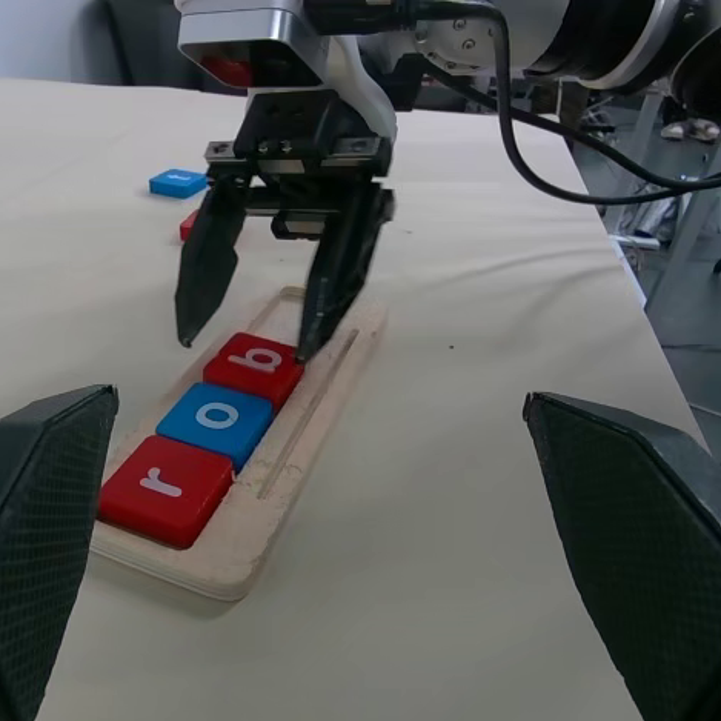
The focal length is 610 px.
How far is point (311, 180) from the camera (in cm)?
22.2
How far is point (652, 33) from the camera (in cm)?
24.2
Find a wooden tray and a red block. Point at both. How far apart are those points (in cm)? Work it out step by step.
Wooden tray: at (220, 568), depth ≈ 14.6 cm
Red block: at (165, 492), depth ≈ 16.0 cm
Offset across the image ≈ 2.2 cm
Depth offset = 16.0 - 14.6 = 1.4 cm
Total distance = √(offset across the image² + depth offset²) = √(2.2² + 1.4²) = 2.6 cm
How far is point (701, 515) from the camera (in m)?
0.062
